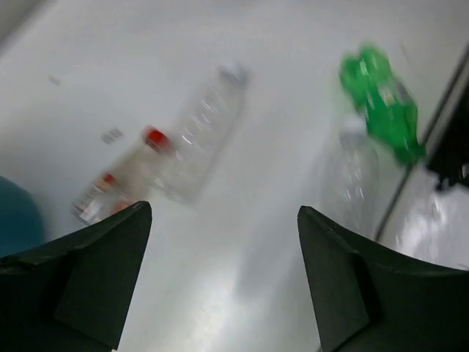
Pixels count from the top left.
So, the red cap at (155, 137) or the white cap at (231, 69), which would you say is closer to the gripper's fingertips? The red cap
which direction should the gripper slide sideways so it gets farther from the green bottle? Left
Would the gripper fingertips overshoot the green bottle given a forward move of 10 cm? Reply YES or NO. NO
